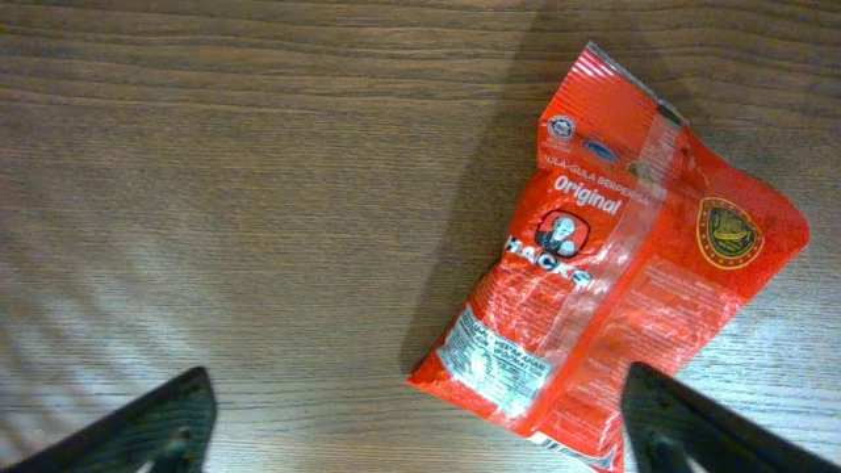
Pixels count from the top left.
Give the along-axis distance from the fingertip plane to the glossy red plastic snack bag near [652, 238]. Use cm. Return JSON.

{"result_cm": 6.7}

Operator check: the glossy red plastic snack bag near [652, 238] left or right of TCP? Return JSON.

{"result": "right"}

